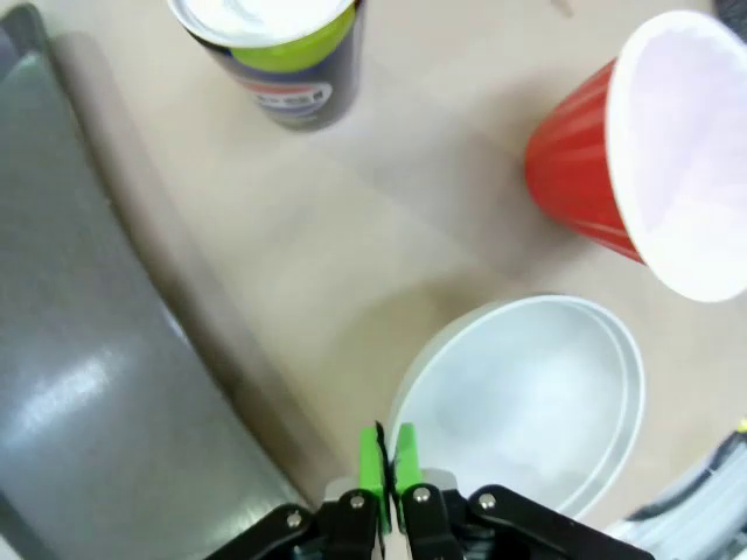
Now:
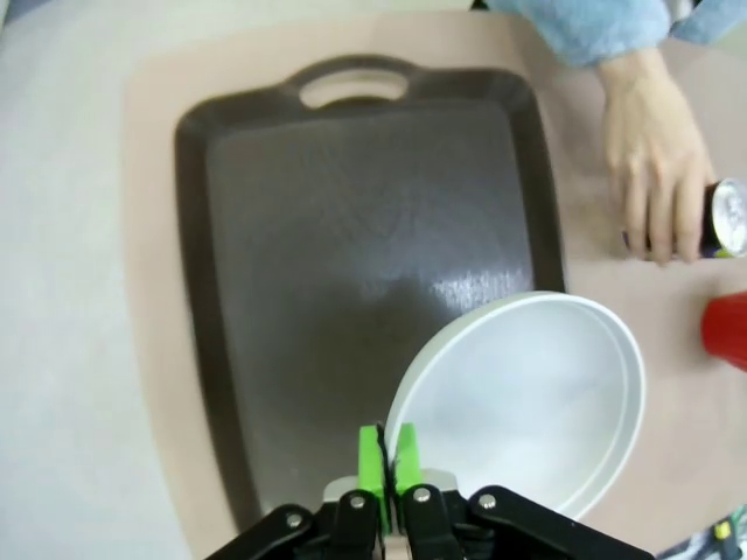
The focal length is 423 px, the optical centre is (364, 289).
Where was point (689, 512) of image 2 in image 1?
[690, 437]
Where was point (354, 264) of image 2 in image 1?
out of view
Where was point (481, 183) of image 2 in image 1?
[21, 108]
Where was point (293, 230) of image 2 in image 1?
out of view
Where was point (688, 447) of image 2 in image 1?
[652, 354]
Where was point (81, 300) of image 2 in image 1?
out of view
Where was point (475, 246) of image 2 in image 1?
[40, 196]
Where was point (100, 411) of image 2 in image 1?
out of view
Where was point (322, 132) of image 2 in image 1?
out of view
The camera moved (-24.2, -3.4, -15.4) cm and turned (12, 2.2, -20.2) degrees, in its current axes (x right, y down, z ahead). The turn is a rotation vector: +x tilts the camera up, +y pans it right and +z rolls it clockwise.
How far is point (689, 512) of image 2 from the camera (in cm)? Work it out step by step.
Same point in image 1: (690, 437)
Lens distortion: too large to triangulate
Estimated depth ≈ 39.5 cm
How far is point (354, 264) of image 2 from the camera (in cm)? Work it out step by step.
Same point in image 1: out of view, so can't triangulate
Estimated depth ≈ 31.7 cm
